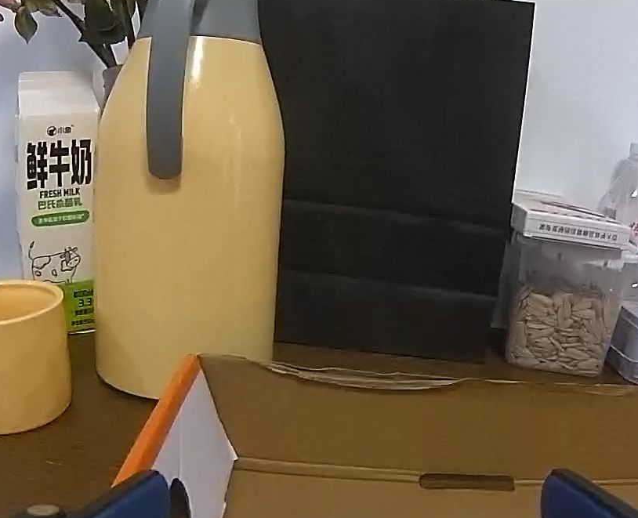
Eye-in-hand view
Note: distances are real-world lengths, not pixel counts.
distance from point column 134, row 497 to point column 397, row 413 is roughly 21.7cm
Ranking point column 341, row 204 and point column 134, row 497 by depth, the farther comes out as point column 341, row 204.
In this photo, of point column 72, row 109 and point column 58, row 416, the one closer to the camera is point column 58, row 416.
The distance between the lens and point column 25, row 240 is 45.6cm.
